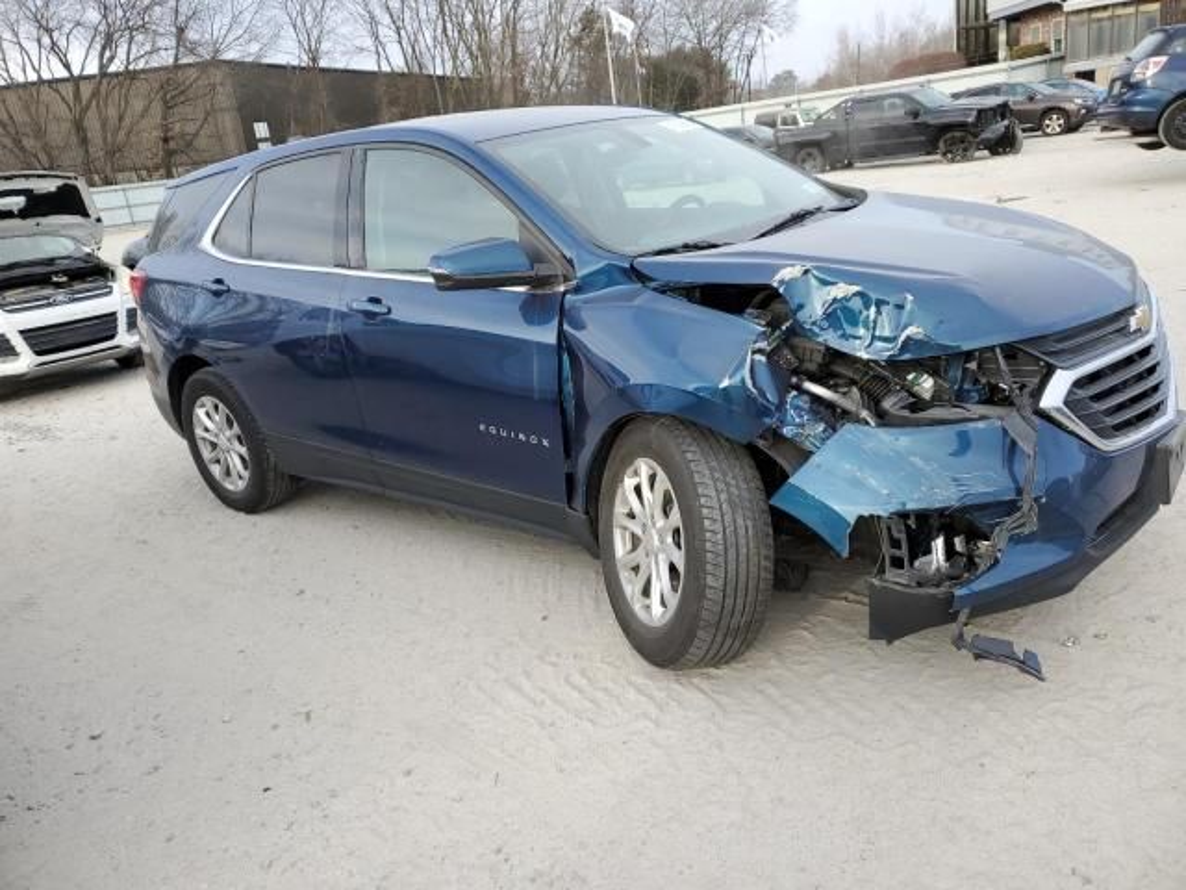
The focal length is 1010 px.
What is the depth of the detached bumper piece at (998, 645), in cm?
271.9
